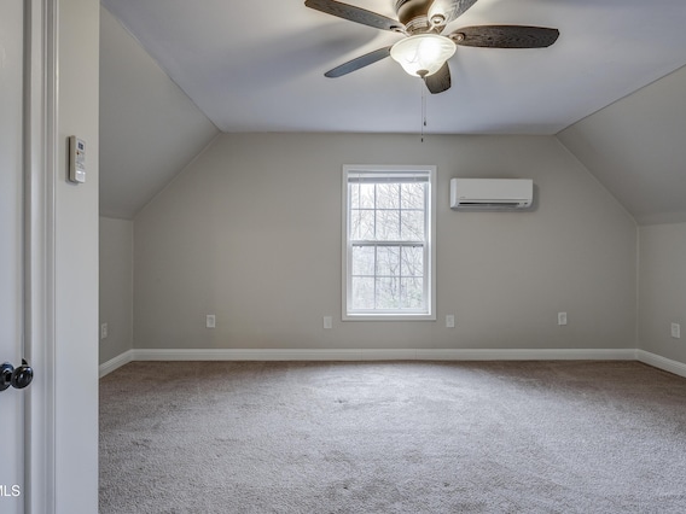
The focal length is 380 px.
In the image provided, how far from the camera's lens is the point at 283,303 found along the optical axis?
390 cm

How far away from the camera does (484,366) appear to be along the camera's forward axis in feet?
12.1

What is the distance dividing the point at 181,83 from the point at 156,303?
2.17 meters

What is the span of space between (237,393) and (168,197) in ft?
6.95

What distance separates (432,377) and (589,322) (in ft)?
6.17

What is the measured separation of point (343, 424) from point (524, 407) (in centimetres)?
134

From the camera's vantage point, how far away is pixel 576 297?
3933mm

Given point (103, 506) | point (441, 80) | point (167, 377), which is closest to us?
point (103, 506)

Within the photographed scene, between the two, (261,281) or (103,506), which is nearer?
(103,506)

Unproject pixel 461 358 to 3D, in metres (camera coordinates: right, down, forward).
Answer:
(1.22, 1.04, 3.90)

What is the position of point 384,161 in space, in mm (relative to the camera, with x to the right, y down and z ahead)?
(430, -988, 3928)

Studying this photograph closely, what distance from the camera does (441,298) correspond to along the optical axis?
3926 millimetres

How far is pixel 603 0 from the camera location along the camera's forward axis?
1.84 m

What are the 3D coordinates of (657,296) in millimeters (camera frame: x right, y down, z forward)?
(3064, 382, 3706)

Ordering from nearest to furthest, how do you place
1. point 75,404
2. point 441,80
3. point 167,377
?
point 75,404 < point 441,80 < point 167,377

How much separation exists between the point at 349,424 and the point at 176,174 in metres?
2.93

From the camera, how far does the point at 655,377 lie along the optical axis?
134 inches

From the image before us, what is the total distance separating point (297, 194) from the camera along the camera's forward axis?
3910mm

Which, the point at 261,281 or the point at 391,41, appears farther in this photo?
the point at 261,281

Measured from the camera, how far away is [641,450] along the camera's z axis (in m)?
2.17

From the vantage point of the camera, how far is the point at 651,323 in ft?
12.4

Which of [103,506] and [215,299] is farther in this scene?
[215,299]

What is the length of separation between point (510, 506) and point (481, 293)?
244 cm
